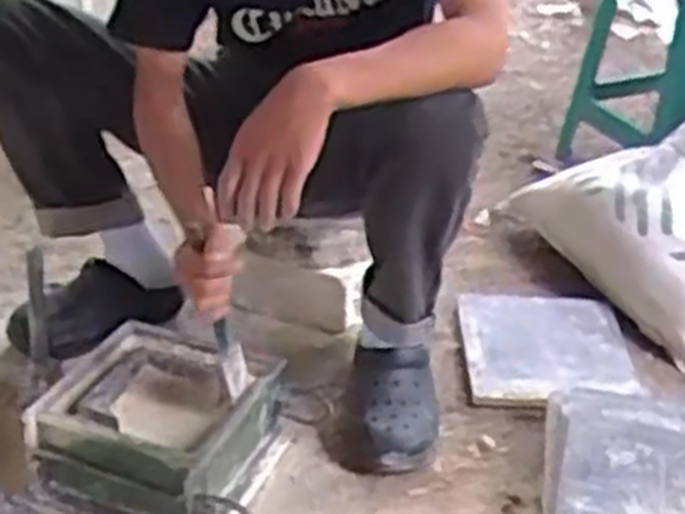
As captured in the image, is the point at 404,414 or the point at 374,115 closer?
the point at 374,115

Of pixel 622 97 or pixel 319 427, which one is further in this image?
pixel 622 97

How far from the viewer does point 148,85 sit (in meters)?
1.25

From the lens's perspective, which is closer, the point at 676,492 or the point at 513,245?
the point at 676,492

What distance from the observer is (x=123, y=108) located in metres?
1.29

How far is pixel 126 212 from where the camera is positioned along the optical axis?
1480mm

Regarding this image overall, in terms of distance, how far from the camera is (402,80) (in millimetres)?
1100

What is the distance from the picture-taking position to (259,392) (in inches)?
50.73

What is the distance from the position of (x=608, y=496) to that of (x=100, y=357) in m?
0.63

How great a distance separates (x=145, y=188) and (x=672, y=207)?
829mm

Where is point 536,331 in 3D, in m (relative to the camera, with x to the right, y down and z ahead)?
(0.288, 0.111, 1.577)

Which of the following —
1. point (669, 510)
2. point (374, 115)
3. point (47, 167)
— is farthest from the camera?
point (47, 167)

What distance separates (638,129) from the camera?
7.682 feet

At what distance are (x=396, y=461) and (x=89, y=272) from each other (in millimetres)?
494

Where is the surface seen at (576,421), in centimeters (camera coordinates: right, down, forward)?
(30.0, 21.0, 135.7)

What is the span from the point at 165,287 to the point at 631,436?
66.5 centimetres

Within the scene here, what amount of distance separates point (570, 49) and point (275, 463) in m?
1.80

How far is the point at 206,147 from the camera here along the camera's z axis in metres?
1.38

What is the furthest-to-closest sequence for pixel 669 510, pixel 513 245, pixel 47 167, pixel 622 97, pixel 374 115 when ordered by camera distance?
pixel 622 97 > pixel 513 245 > pixel 47 167 > pixel 669 510 > pixel 374 115

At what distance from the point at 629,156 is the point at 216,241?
2.911 feet

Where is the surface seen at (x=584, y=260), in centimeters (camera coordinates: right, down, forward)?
(40.3, 0.6, 176.2)

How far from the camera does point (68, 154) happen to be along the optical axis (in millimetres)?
1354

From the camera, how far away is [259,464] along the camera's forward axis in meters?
1.34
